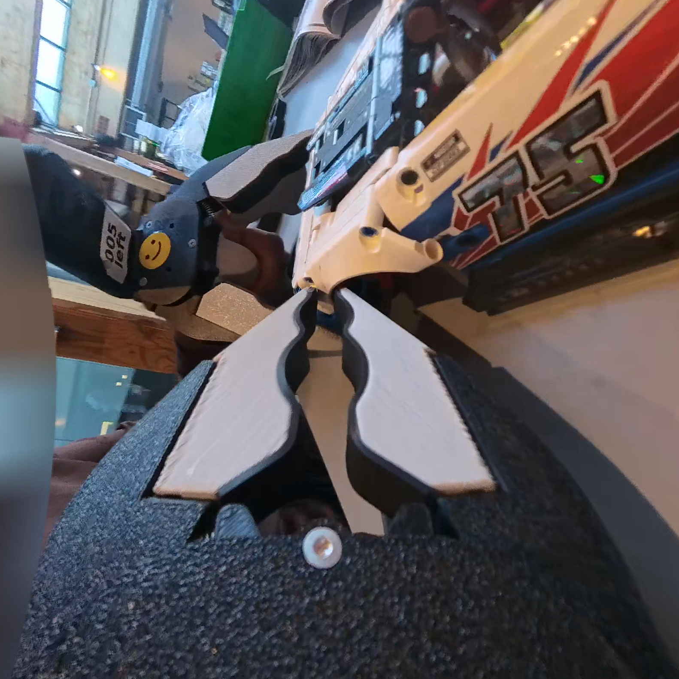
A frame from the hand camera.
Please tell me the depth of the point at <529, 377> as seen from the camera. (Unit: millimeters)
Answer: 104 mm
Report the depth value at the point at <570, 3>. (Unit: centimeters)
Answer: 6.0 cm
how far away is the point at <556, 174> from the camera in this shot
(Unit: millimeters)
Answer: 77 mm
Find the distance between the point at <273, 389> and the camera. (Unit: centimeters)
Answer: 8.5 cm
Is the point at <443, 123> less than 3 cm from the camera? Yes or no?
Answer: no
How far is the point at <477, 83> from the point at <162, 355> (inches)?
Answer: 46.3 in
